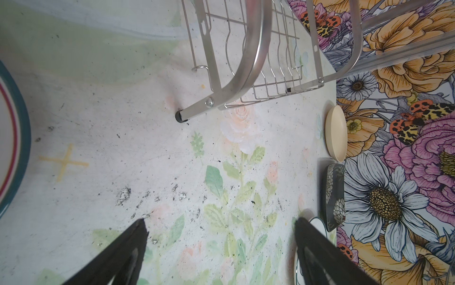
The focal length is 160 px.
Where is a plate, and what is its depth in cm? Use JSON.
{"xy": [340, 130], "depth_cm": 62.5}
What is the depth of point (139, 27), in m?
0.191
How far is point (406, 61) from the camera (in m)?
0.593
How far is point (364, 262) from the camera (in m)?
0.599
